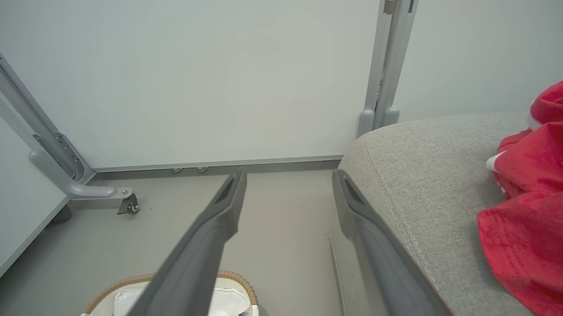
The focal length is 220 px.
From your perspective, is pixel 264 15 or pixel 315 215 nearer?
pixel 264 15

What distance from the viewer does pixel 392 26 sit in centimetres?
49.7

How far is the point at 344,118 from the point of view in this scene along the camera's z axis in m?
0.650

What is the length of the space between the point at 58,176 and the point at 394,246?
3.144 feet

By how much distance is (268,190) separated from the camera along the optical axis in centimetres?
76.9

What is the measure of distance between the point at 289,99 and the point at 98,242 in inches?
29.12

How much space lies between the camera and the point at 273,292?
512mm

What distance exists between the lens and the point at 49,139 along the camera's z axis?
2.297 feet

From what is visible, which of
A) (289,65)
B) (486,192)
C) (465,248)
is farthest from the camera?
(289,65)

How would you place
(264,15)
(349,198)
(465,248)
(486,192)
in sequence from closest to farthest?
(349,198) < (465,248) < (486,192) < (264,15)

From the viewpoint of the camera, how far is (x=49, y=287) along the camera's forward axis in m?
0.557

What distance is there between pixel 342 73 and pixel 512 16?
401 millimetres

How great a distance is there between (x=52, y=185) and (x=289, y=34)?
0.851 metres

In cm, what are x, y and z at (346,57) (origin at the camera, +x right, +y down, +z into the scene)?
(16.2, -29.1, 53.9)

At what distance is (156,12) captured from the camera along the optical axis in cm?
47.9

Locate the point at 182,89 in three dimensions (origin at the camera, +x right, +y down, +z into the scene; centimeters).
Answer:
(-28.0, -23.7, 60.6)

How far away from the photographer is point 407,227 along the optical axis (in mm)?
222

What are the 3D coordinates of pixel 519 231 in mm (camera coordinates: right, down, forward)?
(171, 42, 147)

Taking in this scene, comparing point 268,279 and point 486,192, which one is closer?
point 486,192

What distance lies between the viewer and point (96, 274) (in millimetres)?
581

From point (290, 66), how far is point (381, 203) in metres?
0.442

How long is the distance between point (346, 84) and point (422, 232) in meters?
0.481

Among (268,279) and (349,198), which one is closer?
(349,198)
